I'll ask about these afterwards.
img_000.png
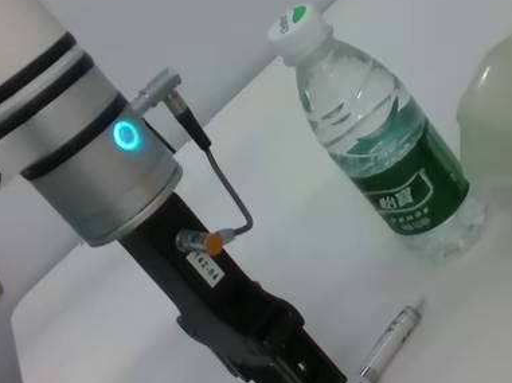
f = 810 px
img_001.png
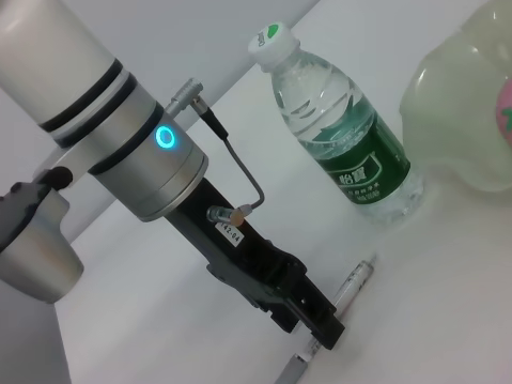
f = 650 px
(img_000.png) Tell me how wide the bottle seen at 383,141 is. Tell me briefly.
Somewhere near 59 millimeters.
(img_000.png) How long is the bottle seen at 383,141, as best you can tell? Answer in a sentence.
I'd guess 179 millimeters.
